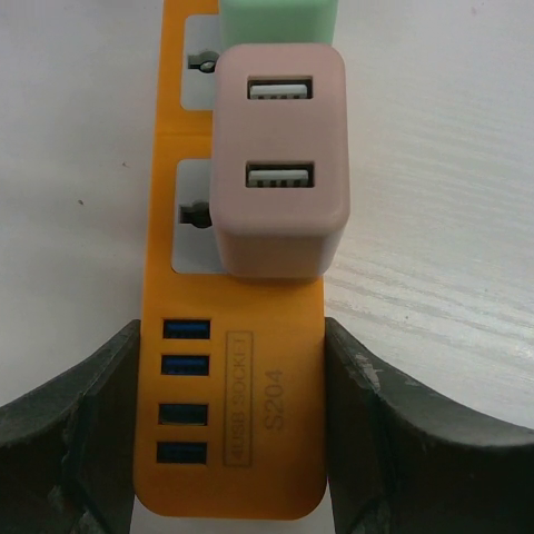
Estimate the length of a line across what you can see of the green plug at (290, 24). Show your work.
Actual span ≈ 2.5 cm
Endpoints: (220, 24), (334, 24)
Span in the image = 334 - 220 = 114 px
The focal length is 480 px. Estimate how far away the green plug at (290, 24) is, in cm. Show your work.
Distance = focal length * actual span / span in the image = 480 * 2.5 / 114 = 10.5 cm
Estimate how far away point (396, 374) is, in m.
0.099
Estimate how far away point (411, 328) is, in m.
0.154
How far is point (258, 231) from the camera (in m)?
0.087
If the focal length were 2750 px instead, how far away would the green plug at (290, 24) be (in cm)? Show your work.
Distance = focal length * actual span / span in the image = 2750 * 2.5 / 114 = 60.3 cm
